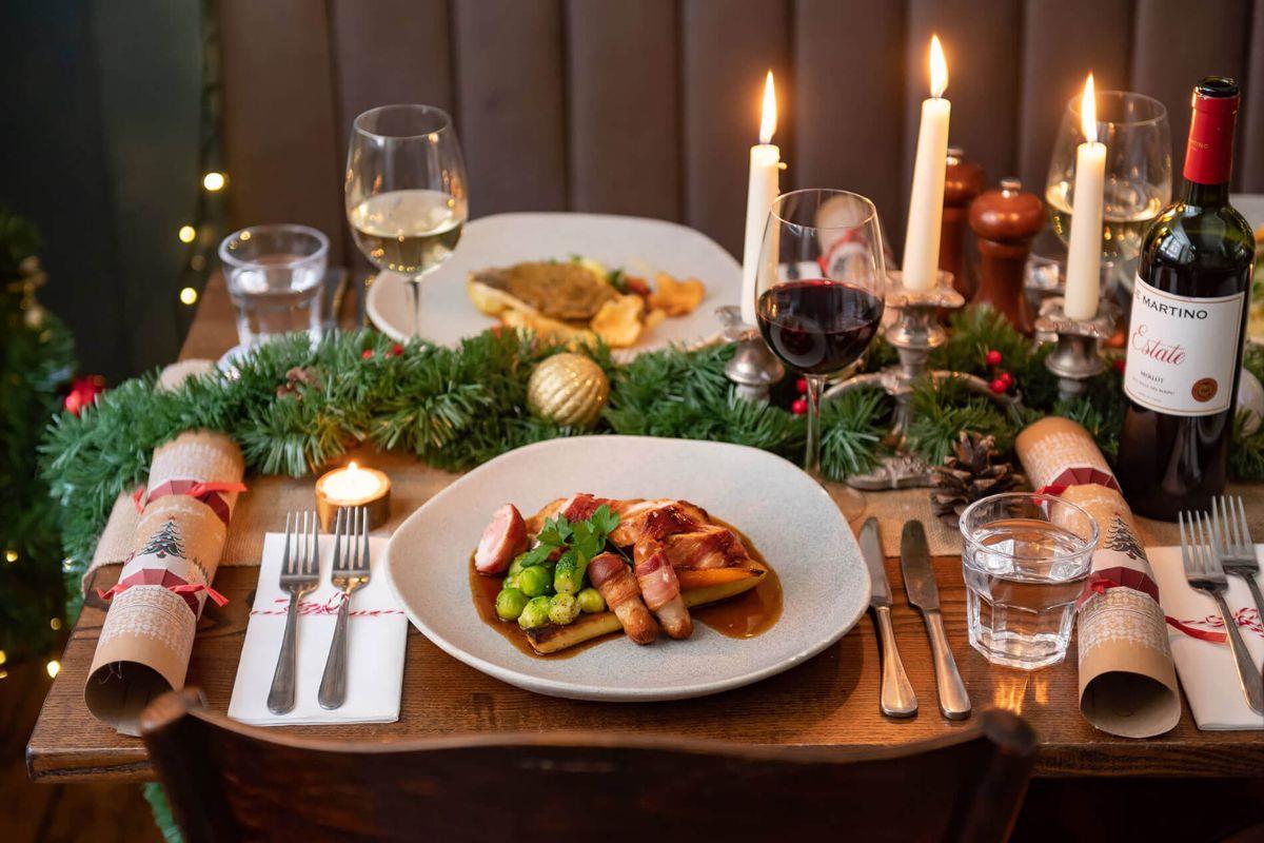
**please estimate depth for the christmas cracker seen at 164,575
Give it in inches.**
49.9 in

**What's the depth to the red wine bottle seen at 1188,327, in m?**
1.282 m

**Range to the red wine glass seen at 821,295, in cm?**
132.6 cm

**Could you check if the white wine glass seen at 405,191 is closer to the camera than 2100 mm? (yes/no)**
Yes

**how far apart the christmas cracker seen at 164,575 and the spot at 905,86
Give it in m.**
1.080 m

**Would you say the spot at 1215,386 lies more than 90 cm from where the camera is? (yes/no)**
Yes

